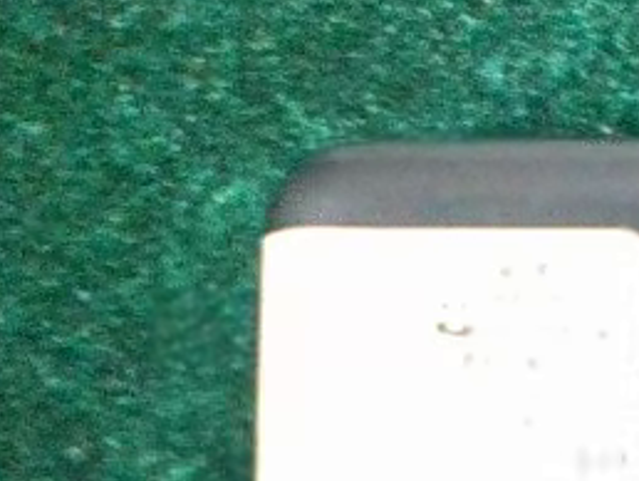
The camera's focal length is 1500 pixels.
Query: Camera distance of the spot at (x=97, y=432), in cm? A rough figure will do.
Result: Maybe 15 cm.
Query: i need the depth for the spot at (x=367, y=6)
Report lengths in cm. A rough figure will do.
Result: 16 cm or so.
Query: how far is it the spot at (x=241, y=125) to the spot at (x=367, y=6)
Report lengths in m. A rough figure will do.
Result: Looks like 0.02 m.
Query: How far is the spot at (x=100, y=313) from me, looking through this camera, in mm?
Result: 157 mm or so.
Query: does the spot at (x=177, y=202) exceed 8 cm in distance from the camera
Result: yes
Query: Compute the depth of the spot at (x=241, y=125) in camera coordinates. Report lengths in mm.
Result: It's roughly 161 mm from the lens.
